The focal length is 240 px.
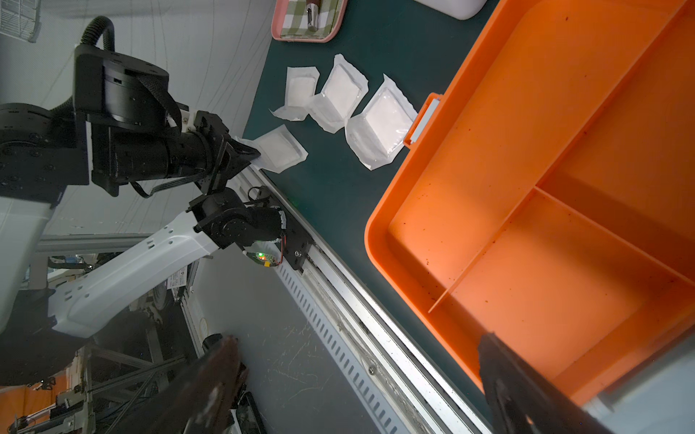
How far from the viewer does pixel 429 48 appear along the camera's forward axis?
0.324 metres

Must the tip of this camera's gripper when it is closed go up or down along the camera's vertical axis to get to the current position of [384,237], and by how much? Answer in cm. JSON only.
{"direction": "up", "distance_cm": 2.9}

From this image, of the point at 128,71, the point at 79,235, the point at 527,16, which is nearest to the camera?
the point at 527,16

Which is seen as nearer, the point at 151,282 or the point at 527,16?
the point at 527,16

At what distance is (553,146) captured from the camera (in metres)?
0.155

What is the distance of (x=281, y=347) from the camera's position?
19.17 inches

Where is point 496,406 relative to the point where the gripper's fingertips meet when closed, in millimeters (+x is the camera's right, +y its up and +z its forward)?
(49, -12, -11)

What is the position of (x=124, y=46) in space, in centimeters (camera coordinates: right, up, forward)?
(-41.8, 28.3, 44.3)

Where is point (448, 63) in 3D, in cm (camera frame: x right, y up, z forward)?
(12.1, 17.6, 30.8)

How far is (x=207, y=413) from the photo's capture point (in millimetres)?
83

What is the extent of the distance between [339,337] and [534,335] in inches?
11.69

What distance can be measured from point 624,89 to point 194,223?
17.52 inches

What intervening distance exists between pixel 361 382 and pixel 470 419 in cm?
14.9

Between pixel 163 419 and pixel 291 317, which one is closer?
pixel 163 419

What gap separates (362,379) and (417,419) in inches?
3.45

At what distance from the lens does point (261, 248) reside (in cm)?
51.3

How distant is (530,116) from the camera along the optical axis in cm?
16.4

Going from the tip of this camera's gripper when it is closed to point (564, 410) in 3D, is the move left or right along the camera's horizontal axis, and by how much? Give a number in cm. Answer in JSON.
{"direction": "right", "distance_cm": 5.1}

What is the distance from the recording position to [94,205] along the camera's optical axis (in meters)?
0.550

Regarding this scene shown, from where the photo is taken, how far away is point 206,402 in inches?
3.30

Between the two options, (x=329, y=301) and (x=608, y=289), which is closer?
(x=608, y=289)

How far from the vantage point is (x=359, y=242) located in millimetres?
380

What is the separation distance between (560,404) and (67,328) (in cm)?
47.3

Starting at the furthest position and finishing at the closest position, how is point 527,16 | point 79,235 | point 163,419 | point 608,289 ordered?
1. point 79,235
2. point 527,16
3. point 608,289
4. point 163,419

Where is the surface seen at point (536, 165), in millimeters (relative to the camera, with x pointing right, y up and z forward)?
(121, 29, 160)

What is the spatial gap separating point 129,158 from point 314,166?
0.855ft

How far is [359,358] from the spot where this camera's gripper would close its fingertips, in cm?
30.9
